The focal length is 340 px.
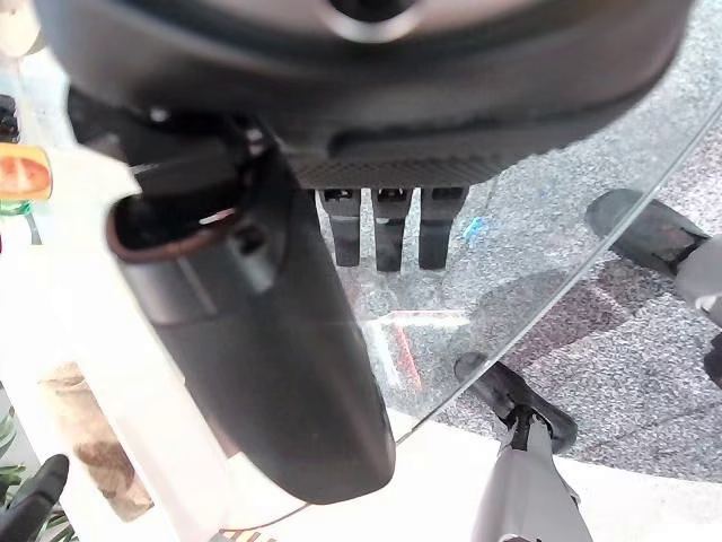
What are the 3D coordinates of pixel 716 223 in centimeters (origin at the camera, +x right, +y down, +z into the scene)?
(55.7, -8.8, 52.6)

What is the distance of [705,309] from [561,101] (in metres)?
0.55

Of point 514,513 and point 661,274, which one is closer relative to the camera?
point 514,513

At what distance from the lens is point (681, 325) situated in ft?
1.71

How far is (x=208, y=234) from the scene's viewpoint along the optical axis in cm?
5.5

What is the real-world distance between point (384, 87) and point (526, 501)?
0.39 meters

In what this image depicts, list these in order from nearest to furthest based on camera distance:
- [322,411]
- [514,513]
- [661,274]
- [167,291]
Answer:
[167,291] < [322,411] < [514,513] < [661,274]

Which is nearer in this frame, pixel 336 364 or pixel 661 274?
pixel 336 364

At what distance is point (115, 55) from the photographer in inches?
1.90

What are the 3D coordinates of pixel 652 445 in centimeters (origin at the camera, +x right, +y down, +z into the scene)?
(49.9, 28.3, 57.5)

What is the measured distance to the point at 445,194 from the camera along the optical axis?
96 mm

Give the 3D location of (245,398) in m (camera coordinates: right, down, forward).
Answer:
(-0.024, 0.024, 0.070)

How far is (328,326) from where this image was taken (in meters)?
0.07

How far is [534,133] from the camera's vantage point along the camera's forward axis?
61 millimetres

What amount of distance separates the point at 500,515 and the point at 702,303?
0.37 meters

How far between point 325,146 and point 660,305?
66.6 cm

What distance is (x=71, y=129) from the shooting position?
0.188ft

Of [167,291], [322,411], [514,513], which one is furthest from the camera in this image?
[514,513]

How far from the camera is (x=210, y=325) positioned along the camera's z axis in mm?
61

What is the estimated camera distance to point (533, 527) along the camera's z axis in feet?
0.96

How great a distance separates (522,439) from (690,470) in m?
0.33

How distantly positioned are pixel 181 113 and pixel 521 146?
6.0cm

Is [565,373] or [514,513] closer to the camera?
[514,513]
